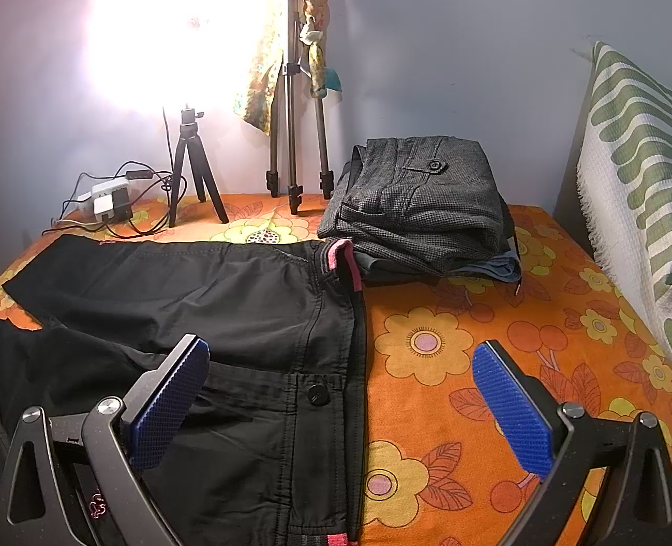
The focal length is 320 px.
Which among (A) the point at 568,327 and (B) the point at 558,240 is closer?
(A) the point at 568,327

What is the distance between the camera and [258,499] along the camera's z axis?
0.185 meters

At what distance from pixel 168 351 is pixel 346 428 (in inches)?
7.14

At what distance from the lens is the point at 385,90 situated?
1.642ft

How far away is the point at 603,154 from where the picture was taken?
1.332 ft

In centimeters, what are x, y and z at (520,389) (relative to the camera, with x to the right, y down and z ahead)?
(5.3, 3.5, 7.7)

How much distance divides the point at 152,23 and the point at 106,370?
24.03 inches

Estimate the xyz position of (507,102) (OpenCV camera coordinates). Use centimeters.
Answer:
(33.4, -32.4, 48.8)

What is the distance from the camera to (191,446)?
0.705 feet

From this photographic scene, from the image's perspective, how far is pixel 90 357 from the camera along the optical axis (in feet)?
0.835

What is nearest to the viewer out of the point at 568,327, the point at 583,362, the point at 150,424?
the point at 150,424

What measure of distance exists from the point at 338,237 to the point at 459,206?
149 millimetres

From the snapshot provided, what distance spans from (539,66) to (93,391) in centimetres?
84.6

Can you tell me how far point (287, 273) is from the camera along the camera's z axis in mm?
400

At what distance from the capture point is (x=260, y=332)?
1.027 feet

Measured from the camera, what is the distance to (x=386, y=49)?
1.489ft

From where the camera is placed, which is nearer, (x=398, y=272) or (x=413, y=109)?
(x=398, y=272)

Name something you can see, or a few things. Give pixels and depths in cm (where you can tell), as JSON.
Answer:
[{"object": "green-striped pillow", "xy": [662, 212]}, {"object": "taller tripod", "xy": [290, 105], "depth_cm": 45.1}, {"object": "black button", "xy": [318, 394], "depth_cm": 25.8}, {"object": "worktop", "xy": [517, 336], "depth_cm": 31.7}]
